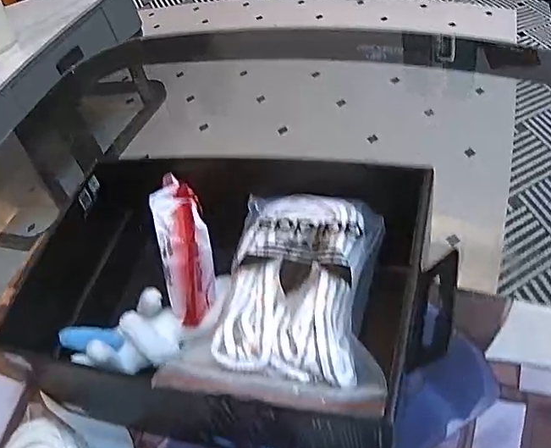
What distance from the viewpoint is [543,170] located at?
2.916 ft

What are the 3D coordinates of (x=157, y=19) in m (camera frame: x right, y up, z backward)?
(-0.422, 0.756, -1.756)

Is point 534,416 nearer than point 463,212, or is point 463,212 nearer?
point 534,416

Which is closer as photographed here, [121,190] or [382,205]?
[382,205]

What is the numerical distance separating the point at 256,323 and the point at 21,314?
0.118m

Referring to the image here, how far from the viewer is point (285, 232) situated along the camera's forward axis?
21.5cm

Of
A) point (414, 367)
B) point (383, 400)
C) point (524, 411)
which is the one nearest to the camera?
point (383, 400)

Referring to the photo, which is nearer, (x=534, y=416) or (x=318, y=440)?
(x=318, y=440)

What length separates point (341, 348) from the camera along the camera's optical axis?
0.175 metres

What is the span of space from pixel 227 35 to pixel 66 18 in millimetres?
658

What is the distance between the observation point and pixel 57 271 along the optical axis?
24.2 centimetres

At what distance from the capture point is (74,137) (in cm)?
57.3

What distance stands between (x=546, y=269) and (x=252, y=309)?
70.9cm

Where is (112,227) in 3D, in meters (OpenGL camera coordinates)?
(-0.091, 0.001, -0.283)

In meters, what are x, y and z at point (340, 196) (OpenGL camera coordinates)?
(0.029, 0.013, -0.237)

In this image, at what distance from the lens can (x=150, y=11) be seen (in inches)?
72.25

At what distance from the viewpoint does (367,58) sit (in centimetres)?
46.5

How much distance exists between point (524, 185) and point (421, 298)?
799 mm

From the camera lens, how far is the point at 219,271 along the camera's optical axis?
290 millimetres

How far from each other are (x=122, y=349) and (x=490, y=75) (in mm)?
391

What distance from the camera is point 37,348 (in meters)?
0.225

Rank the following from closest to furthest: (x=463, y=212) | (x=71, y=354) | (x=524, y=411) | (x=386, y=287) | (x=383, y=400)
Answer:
(x=383, y=400) → (x=524, y=411) → (x=71, y=354) → (x=386, y=287) → (x=463, y=212)

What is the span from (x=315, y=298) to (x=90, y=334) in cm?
12.0
